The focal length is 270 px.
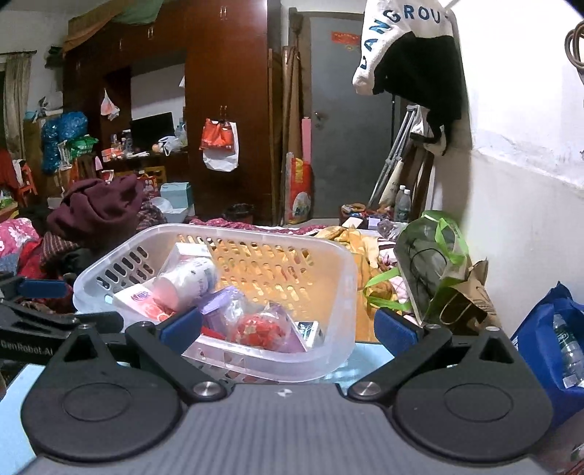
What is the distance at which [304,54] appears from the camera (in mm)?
2169

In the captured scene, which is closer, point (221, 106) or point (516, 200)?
point (516, 200)

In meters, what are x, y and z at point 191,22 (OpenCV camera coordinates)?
(-0.894, -2.022, 1.743)

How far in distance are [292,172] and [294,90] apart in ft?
2.68

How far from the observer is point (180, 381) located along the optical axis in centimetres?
5.8

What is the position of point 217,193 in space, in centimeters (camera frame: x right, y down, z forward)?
(-67.2, -47.4, 245.3)

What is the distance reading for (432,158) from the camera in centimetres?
123.5

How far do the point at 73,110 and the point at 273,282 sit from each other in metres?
3.61

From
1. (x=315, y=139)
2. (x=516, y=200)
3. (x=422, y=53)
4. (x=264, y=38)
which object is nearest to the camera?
(x=516, y=200)

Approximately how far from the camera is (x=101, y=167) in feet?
7.95

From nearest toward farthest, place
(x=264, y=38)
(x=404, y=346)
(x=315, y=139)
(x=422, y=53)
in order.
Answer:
(x=404, y=346)
(x=422, y=53)
(x=264, y=38)
(x=315, y=139)

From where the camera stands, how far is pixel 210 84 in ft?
6.66

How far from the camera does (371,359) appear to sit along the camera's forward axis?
31.4cm

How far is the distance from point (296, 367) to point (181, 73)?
3236 mm

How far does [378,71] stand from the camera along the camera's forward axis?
33.41 inches

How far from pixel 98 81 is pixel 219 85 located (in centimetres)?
157.1

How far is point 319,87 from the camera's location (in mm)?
2205

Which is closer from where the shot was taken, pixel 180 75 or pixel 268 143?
pixel 268 143

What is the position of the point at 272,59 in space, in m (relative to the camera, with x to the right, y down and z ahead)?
(-0.148, -1.600, 1.970)

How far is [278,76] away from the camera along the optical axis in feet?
7.03

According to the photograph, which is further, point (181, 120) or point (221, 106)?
point (181, 120)

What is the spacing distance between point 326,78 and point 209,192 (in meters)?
1.53

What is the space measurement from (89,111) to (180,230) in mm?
3216
